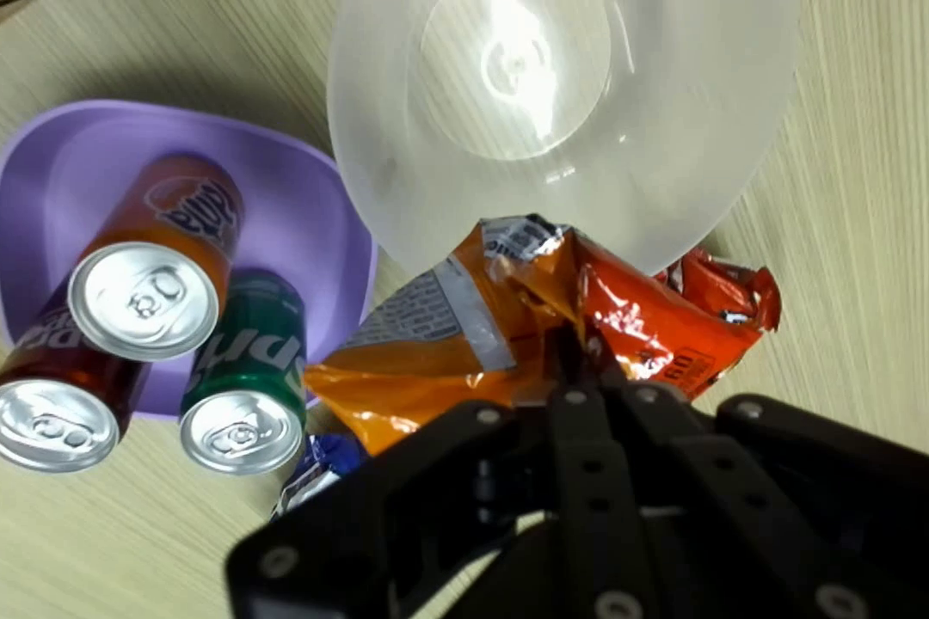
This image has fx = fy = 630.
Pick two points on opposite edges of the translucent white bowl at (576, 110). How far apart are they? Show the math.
Actual span ≈ 20.2 cm
Opposite edges: (332, 136), (772, 136)
Apparent span = 772 - 332 = 440 px
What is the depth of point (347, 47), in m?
0.245
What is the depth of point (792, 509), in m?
0.090
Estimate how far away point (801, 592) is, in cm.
7.2
